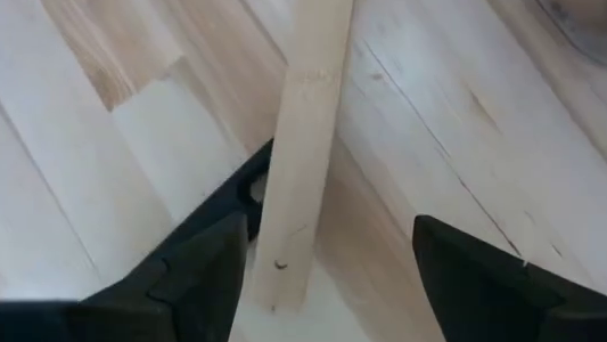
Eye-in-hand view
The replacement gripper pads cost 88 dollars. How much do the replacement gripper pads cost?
The replacement gripper pads cost 88 dollars.
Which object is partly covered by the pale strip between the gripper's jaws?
A flat black object
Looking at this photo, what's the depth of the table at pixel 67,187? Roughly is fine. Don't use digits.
Seventeen centimetres.
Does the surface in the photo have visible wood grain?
Yes, the surface shows visible wood grain.
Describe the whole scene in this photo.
A camera looks down at a light wooden surface made of joined boards. A long, pale wooden strip lies across a flat black object, and dark gripper jaws show at the bottom edge. Part of a clear, rounded object is visible in the top right corner.
